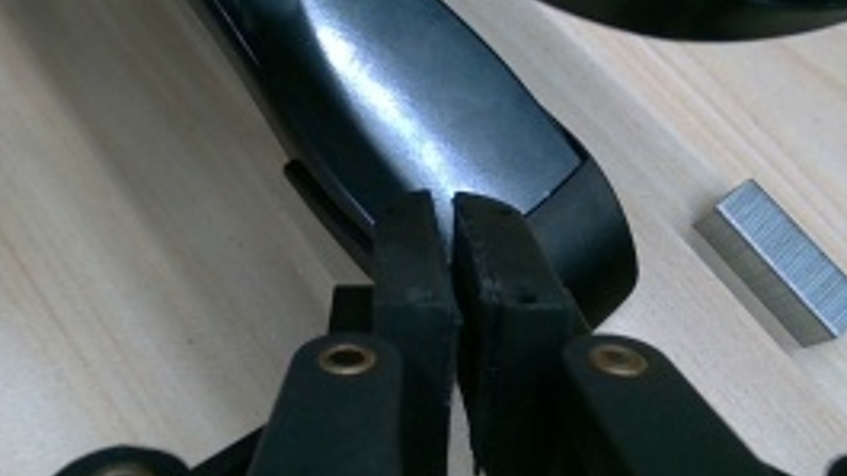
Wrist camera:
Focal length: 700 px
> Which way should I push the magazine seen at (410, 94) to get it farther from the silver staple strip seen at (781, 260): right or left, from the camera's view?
Left.
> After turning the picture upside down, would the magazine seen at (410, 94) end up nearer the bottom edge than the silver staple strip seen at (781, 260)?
Yes.
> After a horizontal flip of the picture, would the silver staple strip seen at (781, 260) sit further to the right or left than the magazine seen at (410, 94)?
Left.
